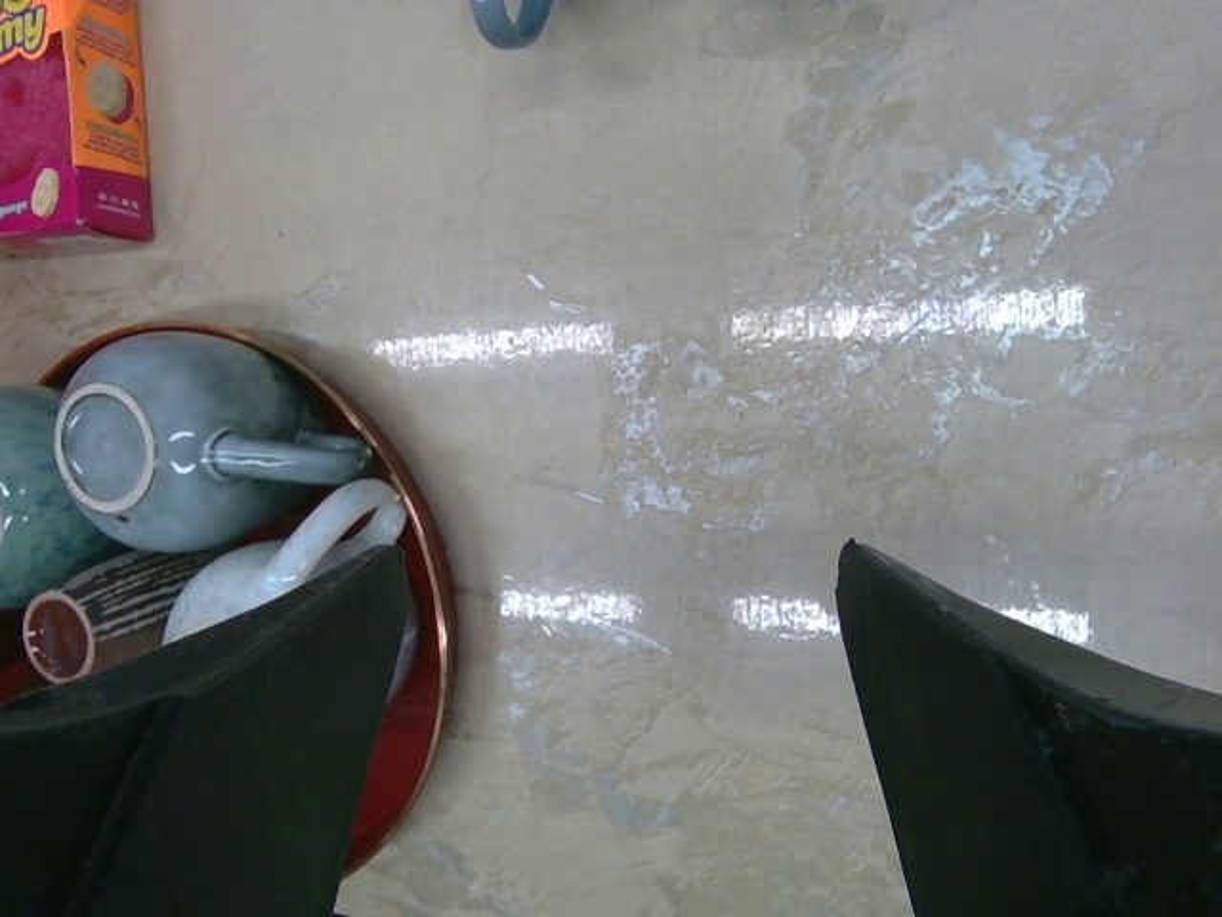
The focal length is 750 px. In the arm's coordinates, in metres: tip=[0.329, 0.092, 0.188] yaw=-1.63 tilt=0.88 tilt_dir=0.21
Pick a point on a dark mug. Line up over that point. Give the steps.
Dark mug: pixel (510, 33)
Spot straight below the gripper: (751, 496)
Offset right in the picture ≈ -0.076 m
Offset up in the picture ≈ 0.170 m
Picture right, in the arm's axes = (cos(yaw), sin(yaw)) = (cos(-1.63), sin(-1.63)) = (-0.059, -0.998)
Picture up, in the arm's axes = (-sin(yaw), cos(yaw)) = (0.998, -0.059)
Move = offset right * picture right + offset up * picture up = -0.076 * (-0.059, -0.998) + 0.170 * (0.998, -0.059) = (0.174, 0.066) m
Goal = tip + move = (0.329, 0.092) + (0.174, 0.066) = (0.503, 0.158) m
Length of the move = sqrt(0.174^2 + 0.066^2) = 0.186 m
Lined up to begin with (within 0.02 m)? 0.186 >= 0.02, so no
